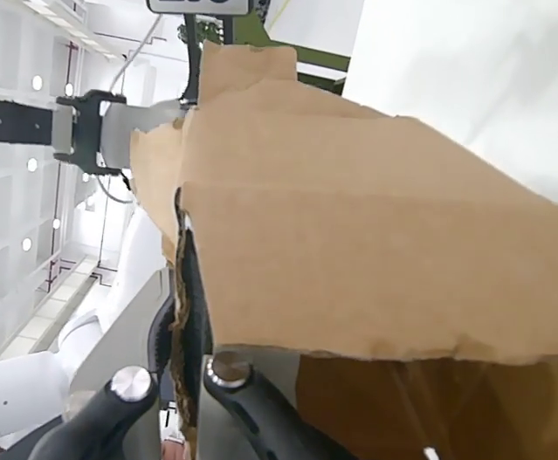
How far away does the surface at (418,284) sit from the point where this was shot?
Around 8.1 cm
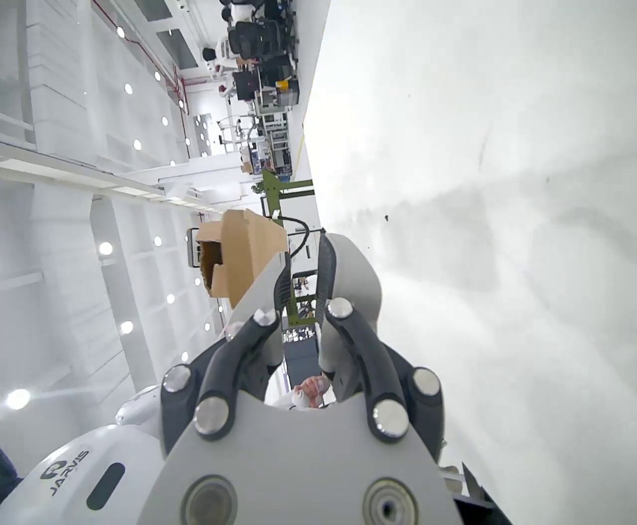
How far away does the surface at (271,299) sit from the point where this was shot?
Around 9.5 cm
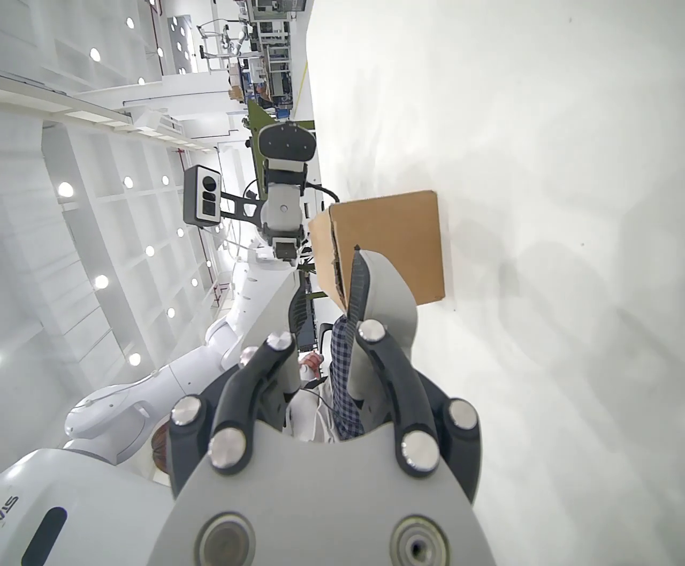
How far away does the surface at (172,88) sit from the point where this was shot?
Around 369.9 cm
